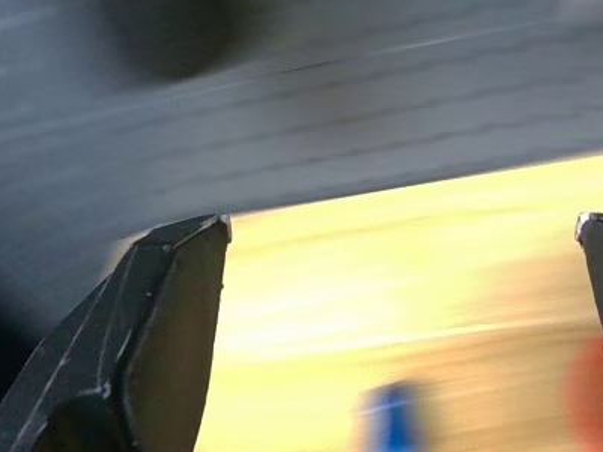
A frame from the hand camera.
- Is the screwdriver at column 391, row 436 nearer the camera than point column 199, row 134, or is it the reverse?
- The screwdriver at column 391, row 436 is closer.
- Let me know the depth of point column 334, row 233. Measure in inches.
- Point column 334, row 233 sits about 13.7 in away.
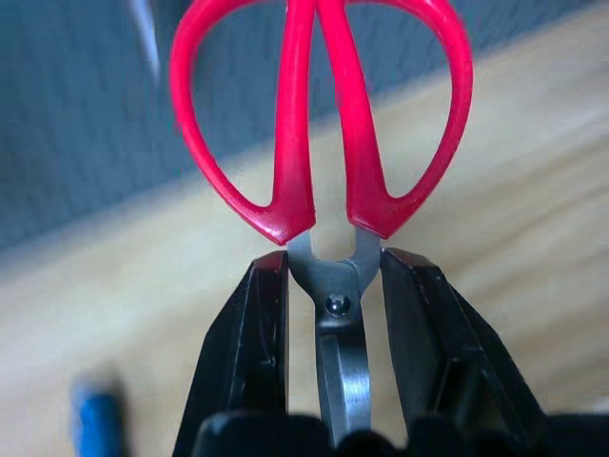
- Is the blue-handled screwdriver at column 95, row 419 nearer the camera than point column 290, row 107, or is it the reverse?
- Point column 290, row 107 is closer.
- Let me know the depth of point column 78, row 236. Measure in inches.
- Point column 78, row 236 sits about 11.9 in away.
